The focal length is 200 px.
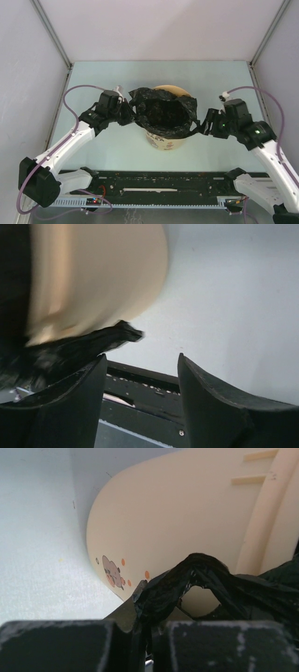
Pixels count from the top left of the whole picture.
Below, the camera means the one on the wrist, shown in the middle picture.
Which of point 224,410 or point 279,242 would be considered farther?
point 279,242

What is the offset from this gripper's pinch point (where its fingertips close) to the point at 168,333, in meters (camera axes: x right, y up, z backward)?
(0.037, 0.022, -0.197)

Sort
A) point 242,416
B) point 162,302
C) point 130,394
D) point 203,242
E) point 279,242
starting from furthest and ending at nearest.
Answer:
point 130,394 > point 162,302 > point 203,242 > point 279,242 > point 242,416

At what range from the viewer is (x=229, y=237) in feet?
0.905

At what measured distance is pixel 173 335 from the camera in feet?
1.128

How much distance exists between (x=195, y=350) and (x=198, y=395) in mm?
244

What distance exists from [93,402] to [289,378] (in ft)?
0.957

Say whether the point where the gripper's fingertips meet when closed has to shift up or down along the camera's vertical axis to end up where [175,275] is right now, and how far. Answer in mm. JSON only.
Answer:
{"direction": "up", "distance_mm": 113}

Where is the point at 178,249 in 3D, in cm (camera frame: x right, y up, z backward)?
(4.4, 13.2, -30.6)

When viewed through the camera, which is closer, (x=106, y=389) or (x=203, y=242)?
(x=203, y=242)

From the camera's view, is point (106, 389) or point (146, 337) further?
point (106, 389)

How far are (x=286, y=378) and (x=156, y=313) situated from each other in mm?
216

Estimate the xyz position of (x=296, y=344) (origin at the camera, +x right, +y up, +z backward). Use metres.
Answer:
(0.198, -0.011, -0.274)

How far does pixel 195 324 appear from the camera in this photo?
0.324m

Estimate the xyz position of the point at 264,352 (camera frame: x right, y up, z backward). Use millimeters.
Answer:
(165, -24, -293)

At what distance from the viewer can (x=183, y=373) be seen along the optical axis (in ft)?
0.420

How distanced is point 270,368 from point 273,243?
17.0 centimetres

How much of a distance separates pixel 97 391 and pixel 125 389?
0.305 m

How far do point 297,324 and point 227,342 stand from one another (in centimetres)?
9.1

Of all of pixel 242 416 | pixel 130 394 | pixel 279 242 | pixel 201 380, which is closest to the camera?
pixel 242 416

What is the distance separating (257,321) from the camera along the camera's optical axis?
0.941 feet

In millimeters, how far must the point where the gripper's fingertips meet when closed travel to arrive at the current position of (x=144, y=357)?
229

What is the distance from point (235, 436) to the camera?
0.195ft

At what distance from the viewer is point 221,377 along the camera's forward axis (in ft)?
1.077

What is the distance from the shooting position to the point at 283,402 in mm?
299

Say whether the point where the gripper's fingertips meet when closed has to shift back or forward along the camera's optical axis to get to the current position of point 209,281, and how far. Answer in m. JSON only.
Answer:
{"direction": "forward", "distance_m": 0.150}

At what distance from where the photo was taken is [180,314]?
0.330 meters
